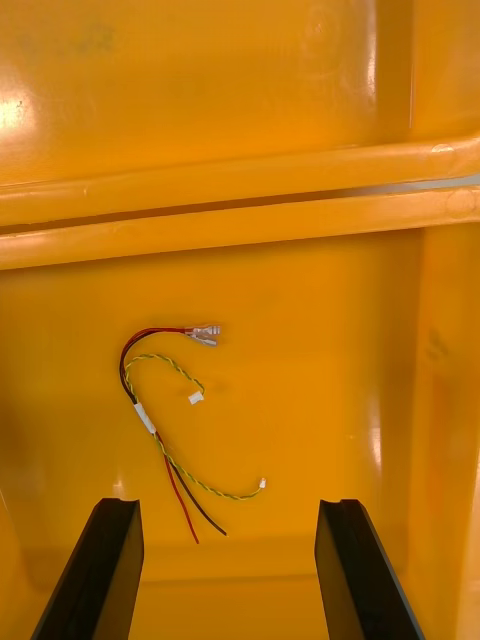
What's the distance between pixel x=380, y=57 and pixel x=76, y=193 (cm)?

They're about 16.7 cm apart.

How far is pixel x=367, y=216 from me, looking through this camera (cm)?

The depth is 15.6 cm.

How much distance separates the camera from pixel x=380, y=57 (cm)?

The camera is 20.0 cm from pixel x=380, y=57.

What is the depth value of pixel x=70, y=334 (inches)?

Its depth is about 9.8 in.

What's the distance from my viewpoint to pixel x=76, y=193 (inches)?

That's 6.4 in.

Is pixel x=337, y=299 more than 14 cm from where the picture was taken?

Yep

